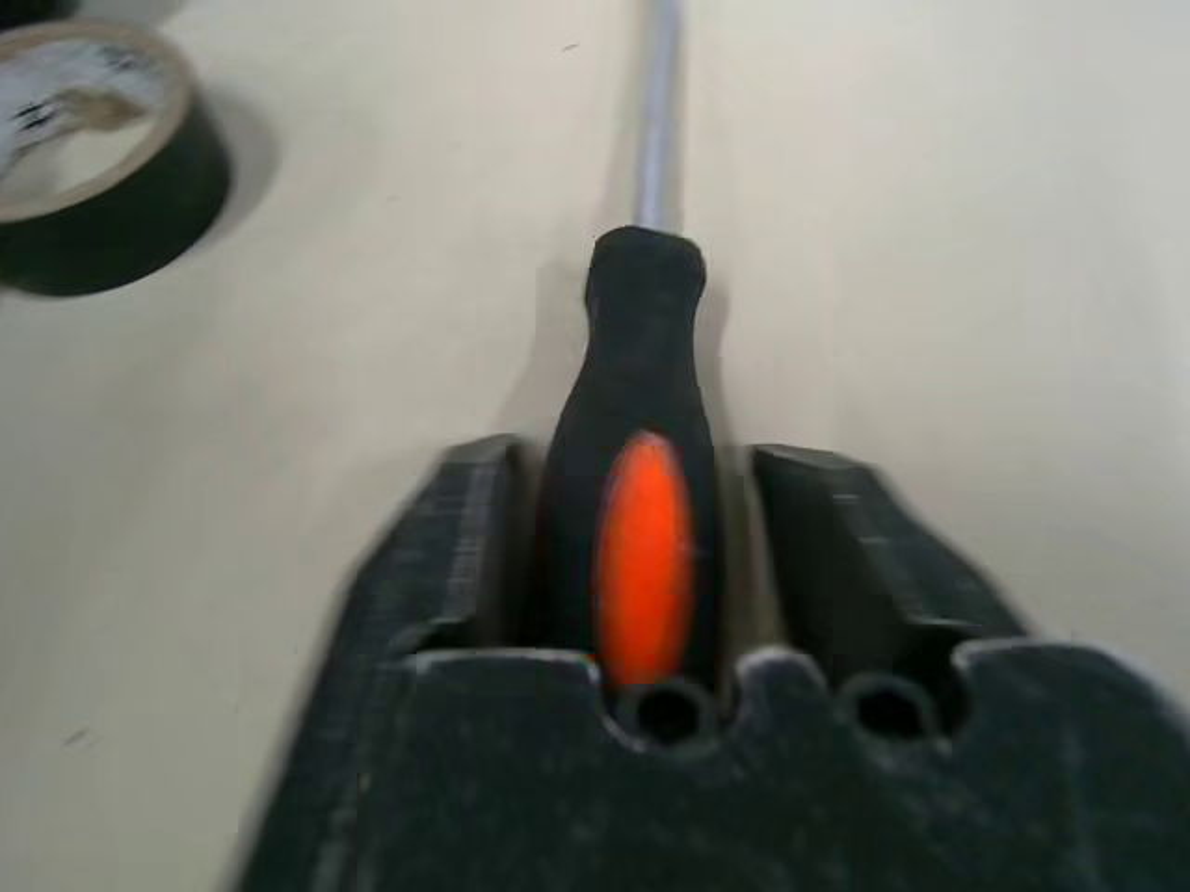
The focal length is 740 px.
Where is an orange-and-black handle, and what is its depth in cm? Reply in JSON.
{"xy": [629, 537], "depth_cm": 8.5}
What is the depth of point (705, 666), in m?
0.08
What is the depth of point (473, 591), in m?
0.07
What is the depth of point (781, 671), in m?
0.06
